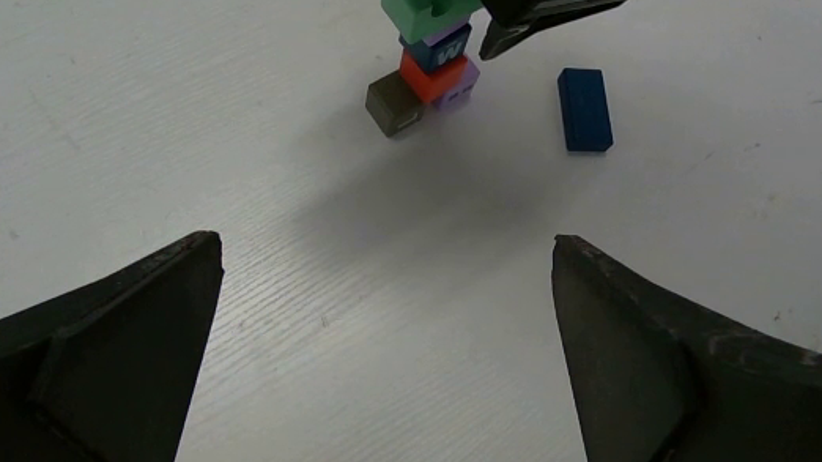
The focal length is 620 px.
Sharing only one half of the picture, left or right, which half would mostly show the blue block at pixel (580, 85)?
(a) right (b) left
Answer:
(a) right
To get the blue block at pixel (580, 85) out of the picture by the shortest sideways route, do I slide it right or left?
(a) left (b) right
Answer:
(b) right
